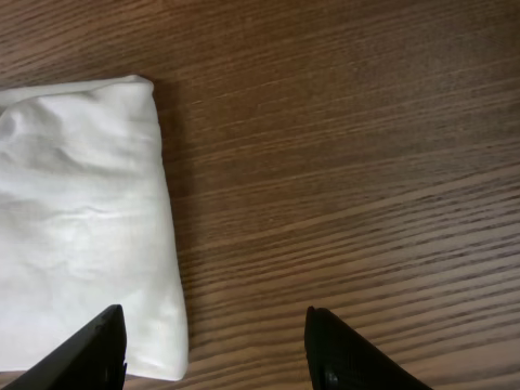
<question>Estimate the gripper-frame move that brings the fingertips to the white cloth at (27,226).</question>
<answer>left: 4.5 inches, down: 1.2 inches, forward: 4.1 inches</answer>
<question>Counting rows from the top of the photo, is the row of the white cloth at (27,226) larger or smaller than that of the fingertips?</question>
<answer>smaller</answer>
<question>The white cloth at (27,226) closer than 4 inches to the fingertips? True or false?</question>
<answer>false</answer>
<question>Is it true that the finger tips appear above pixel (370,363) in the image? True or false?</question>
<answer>true</answer>
